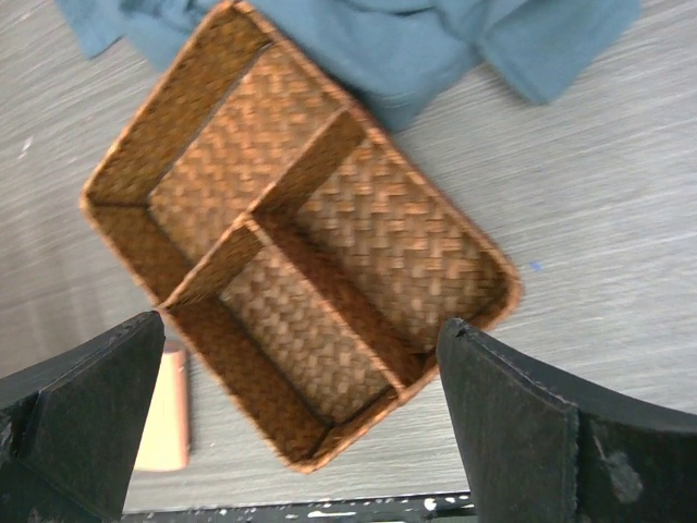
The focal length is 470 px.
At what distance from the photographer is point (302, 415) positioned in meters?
0.36

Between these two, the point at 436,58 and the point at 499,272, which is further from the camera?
the point at 499,272

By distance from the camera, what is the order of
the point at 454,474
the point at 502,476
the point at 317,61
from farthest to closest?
1. the point at 454,474
2. the point at 317,61
3. the point at 502,476

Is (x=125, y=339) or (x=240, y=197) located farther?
(x=240, y=197)

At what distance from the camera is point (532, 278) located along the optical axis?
1.101ft

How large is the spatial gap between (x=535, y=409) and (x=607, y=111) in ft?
0.96

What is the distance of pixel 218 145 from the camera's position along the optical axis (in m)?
0.39

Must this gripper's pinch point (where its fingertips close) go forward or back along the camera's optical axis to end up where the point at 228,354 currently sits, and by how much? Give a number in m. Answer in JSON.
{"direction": "forward", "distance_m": 0.198}

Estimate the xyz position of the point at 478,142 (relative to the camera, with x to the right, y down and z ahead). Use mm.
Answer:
(90, -83, 337)

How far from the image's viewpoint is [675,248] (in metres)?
0.32

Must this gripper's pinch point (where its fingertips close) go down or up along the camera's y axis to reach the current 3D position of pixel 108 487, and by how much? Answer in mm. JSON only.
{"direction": "down", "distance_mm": 33}

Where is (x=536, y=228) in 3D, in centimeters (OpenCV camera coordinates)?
(12.7, -2.3, 33.3)

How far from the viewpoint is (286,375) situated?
0.39 meters

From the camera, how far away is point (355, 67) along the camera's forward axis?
0.959ft

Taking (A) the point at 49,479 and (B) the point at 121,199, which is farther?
(B) the point at 121,199

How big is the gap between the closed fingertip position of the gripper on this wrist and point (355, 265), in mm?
218

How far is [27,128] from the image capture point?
431mm

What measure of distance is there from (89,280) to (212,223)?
0.474 feet

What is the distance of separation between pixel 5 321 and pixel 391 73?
17.82 inches

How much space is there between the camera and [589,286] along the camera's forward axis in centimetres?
32.8

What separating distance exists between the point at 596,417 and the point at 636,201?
29.4cm

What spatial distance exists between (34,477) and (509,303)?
239 mm

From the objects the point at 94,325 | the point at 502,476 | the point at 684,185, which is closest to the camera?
the point at 502,476

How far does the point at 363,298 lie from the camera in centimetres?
35.8

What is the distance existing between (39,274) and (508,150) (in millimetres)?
439

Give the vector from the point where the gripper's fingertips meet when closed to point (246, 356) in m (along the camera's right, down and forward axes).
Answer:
(-0.064, 0.055, 0.218)

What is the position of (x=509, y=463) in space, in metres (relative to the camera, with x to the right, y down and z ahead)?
(0.033, 0.041, 0.098)
